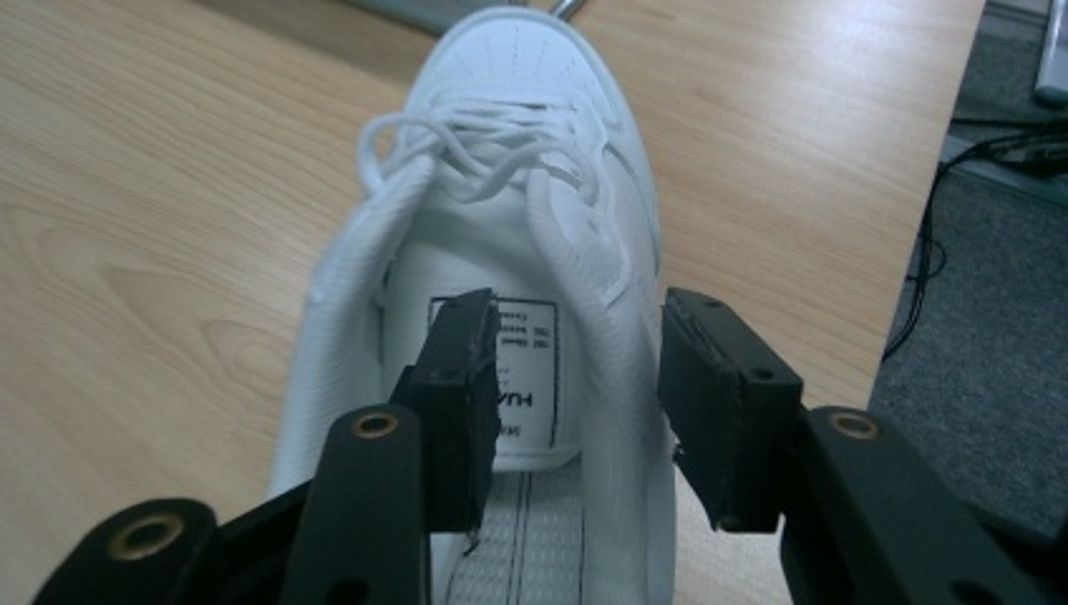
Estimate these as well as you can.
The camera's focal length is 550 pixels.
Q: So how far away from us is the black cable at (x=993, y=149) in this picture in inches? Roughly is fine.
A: 43
